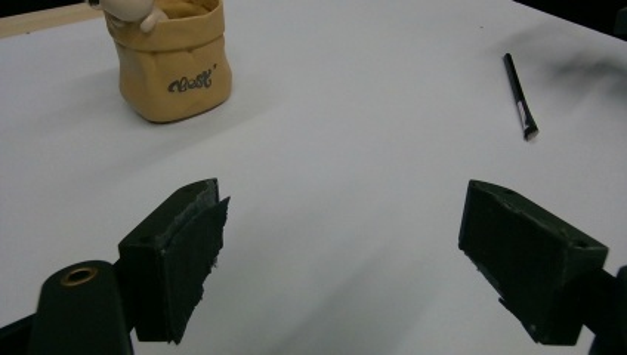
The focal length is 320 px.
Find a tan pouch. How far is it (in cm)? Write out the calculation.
Position in the image: (170, 70)
Edge pixels: (121, 65), (225, 52)
Size in pixels = √((225 - 121)² + (65 - 52)²) = 105 px
Real size ≈ 7.2 cm
Depth = focal length · real size / size in pixels = 320 · 7.2 / 105 = 21.9 cm
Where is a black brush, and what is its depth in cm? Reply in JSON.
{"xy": [519, 95], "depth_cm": 32.3}
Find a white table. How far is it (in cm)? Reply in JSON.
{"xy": [355, 132], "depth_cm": 26.8}
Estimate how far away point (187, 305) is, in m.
0.075
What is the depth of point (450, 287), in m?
0.188
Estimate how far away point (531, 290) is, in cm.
7.1
